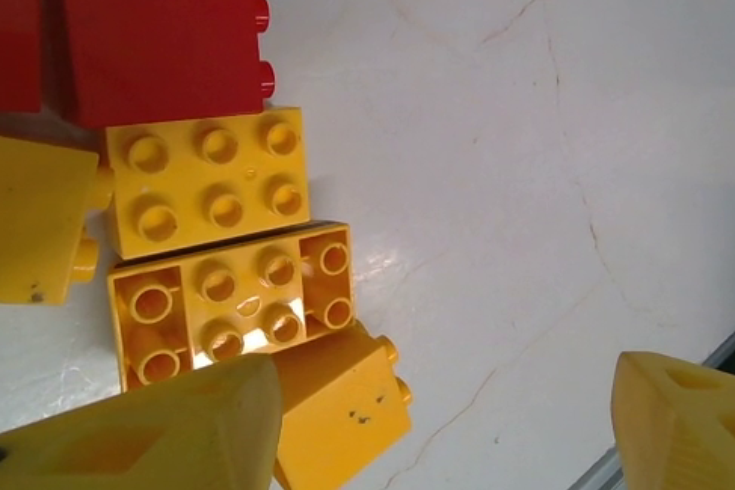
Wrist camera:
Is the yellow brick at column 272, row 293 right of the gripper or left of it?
left
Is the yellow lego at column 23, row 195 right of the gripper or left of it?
left
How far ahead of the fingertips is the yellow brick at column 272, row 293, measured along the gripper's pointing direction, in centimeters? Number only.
6
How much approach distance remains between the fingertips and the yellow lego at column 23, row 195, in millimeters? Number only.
29
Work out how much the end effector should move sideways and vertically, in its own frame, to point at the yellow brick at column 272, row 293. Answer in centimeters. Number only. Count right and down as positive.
[-5, 3]
